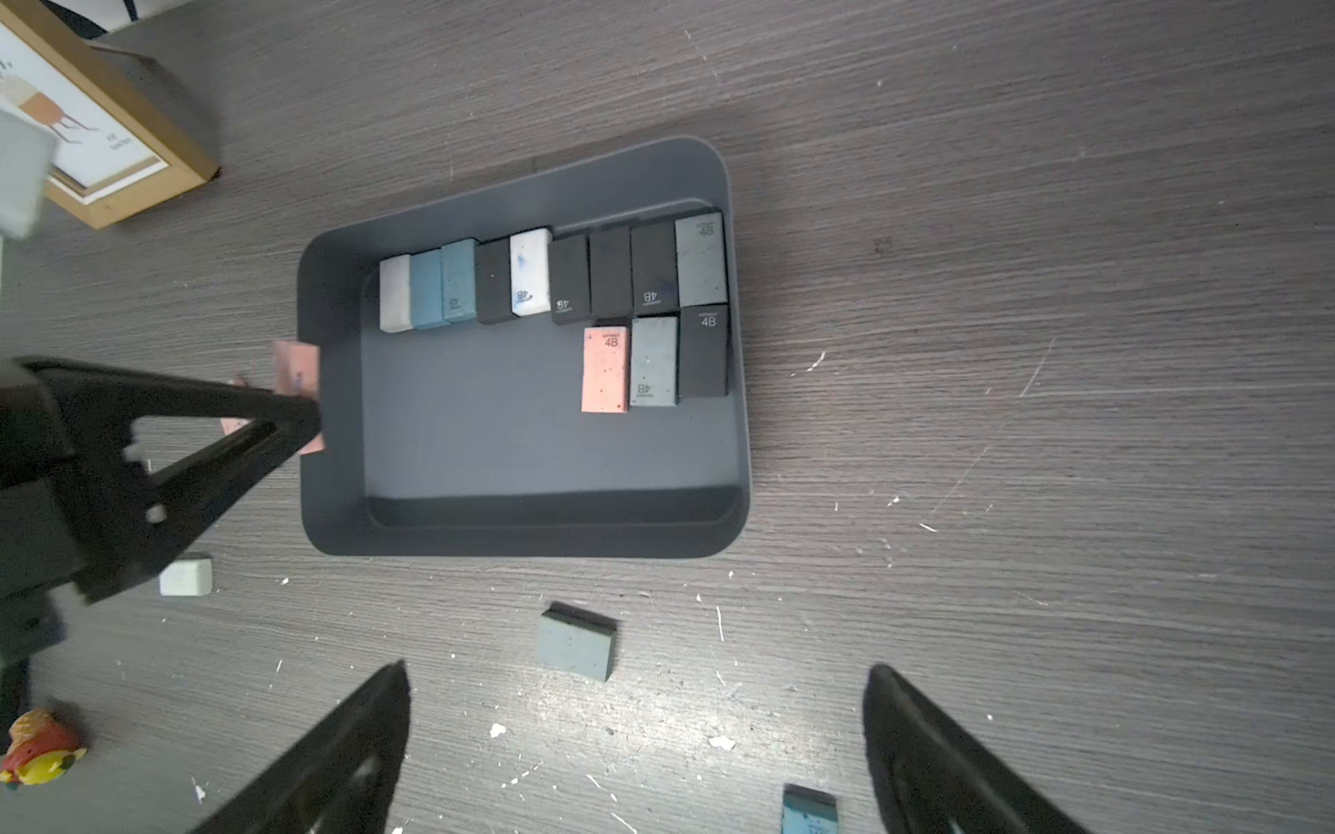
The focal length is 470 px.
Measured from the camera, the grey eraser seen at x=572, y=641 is 0.26 meters away.
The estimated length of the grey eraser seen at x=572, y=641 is 0.04 meters.
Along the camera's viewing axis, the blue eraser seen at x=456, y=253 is 0.29 meters out.
